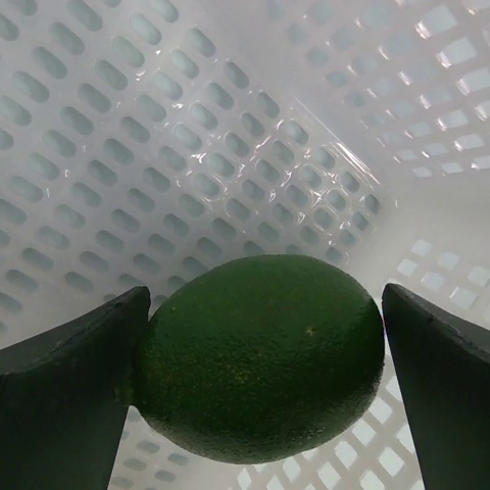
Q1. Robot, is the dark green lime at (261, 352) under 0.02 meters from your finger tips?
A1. No.

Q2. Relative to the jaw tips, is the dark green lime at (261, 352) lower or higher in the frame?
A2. Lower.

